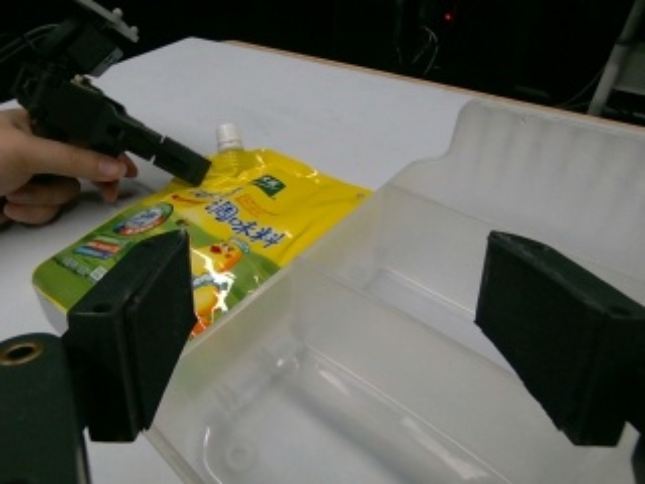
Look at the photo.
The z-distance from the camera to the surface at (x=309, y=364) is 23 cm.
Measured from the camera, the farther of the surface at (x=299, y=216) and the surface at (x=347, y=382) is the surface at (x=299, y=216).
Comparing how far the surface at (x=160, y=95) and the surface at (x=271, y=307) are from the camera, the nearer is the surface at (x=271, y=307).
